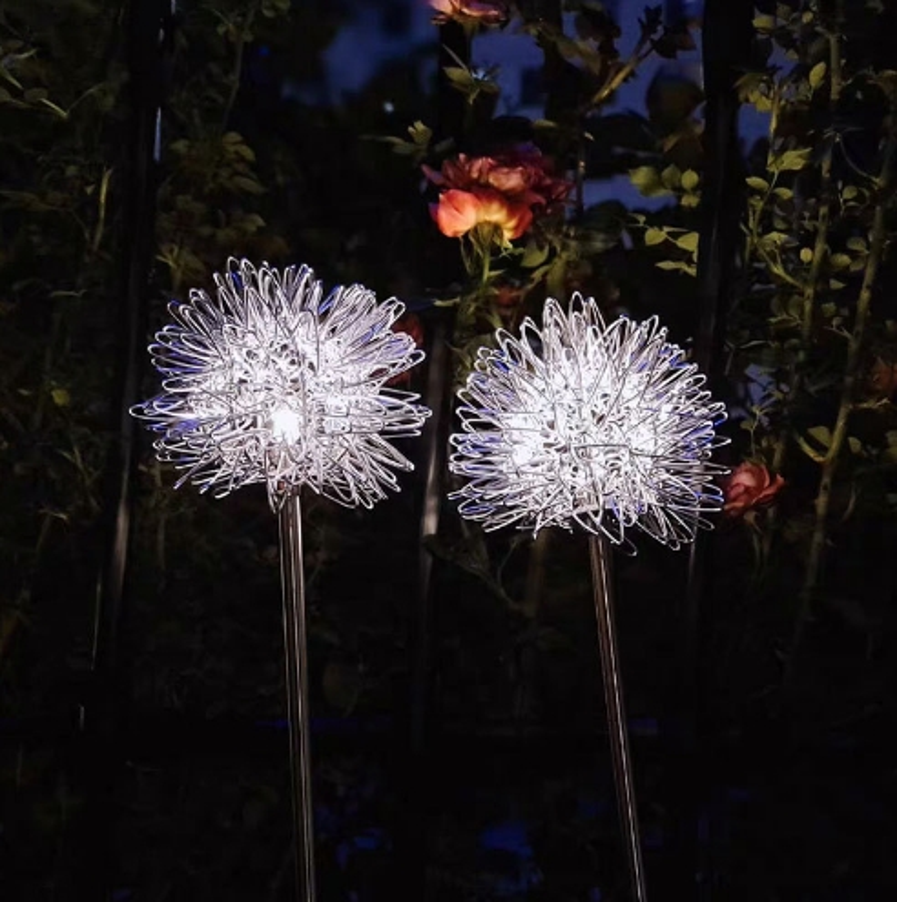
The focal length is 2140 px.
How far does the flower bloom at pixel [507, 177] extend at its longest? [mm] Number only.
89

Do you think the wire light sphere at pixel [285, 387] or the flower bloom at pixel [507, 177] is closer to the camera?
wire light sphere

Could you tell me the width of the wire light sphere at pixel [285, 387]? [mm] Number only.
144

